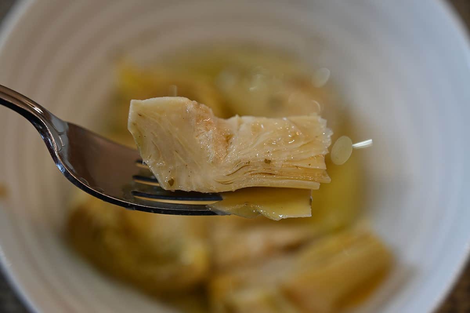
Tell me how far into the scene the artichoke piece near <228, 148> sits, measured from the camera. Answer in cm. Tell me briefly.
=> About 13.0 centimetres from the camera.
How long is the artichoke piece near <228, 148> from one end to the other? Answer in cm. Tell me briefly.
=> Around 4.8 centimetres long.
